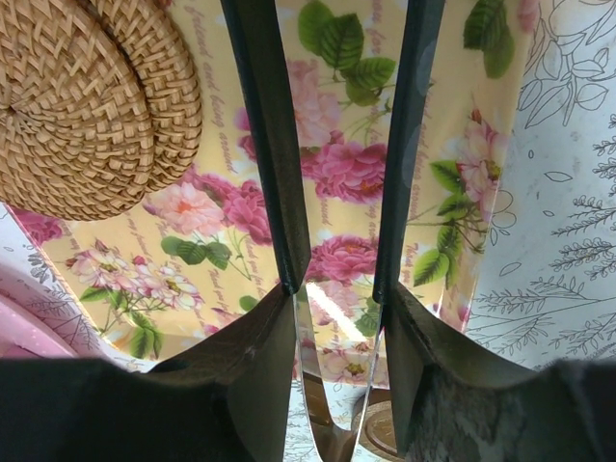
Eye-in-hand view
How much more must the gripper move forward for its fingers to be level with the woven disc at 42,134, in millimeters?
approx. 47 millimeters
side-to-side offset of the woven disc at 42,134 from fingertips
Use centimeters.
left 11 centimeters
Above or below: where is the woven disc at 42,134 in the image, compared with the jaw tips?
above
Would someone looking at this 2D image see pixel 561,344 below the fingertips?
yes
